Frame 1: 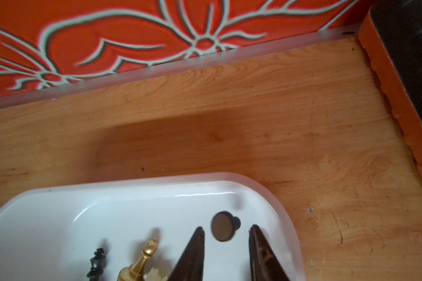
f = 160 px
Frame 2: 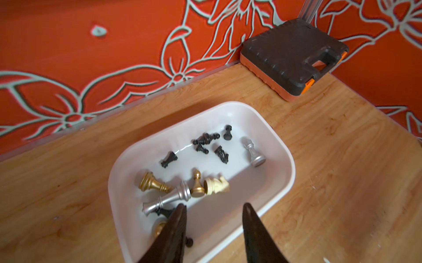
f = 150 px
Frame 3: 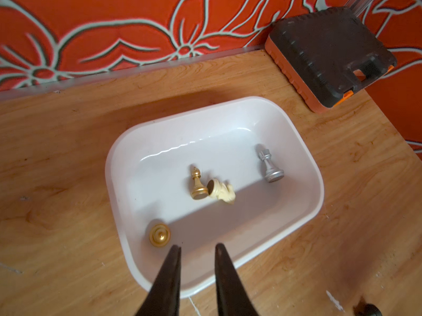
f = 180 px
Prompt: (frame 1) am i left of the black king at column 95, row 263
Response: Nope

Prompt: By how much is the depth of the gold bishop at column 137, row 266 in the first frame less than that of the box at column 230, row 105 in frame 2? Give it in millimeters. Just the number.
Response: 111

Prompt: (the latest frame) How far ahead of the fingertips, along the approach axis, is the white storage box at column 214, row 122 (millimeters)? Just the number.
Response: 189

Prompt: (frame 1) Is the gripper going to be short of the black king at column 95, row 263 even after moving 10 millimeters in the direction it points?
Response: Yep

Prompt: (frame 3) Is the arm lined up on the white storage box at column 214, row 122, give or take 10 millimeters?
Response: Nope

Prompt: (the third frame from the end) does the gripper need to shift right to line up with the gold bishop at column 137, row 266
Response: Nope

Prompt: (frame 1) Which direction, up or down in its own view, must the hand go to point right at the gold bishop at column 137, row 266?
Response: down

